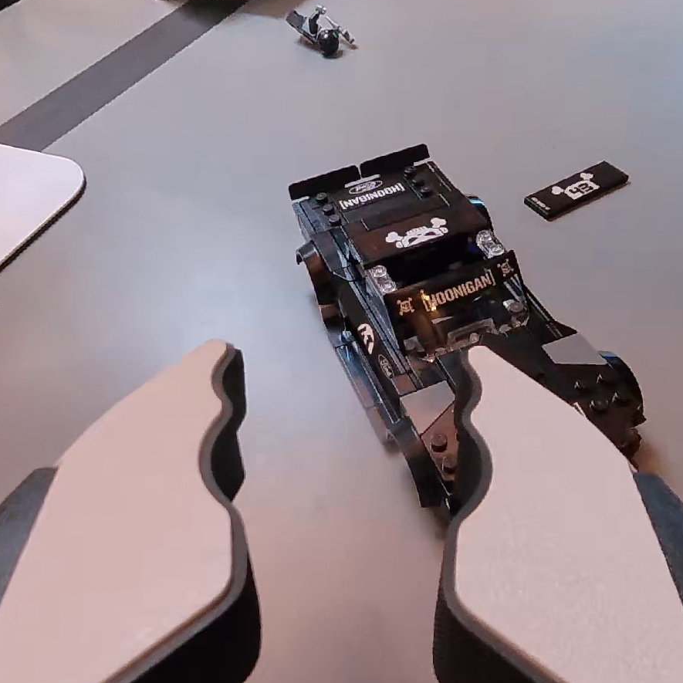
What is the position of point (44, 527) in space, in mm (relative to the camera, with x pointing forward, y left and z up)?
(79, 38, -24)

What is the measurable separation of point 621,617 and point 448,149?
0.294m

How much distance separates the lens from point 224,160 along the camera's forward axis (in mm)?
345

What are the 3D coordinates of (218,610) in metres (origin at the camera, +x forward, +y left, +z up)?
(0.068, 0.014, -0.031)

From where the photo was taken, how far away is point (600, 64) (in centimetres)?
37.3

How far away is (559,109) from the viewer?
0.345 meters

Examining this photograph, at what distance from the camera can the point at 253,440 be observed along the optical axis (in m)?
0.221

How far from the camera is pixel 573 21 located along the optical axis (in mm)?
412

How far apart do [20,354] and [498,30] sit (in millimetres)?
345

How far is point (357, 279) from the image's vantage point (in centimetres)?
22.7

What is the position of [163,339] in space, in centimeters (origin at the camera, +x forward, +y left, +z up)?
(26.0, 7.4, -0.1)

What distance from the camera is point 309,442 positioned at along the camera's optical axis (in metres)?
0.217

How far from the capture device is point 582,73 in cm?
36.7

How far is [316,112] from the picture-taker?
370mm
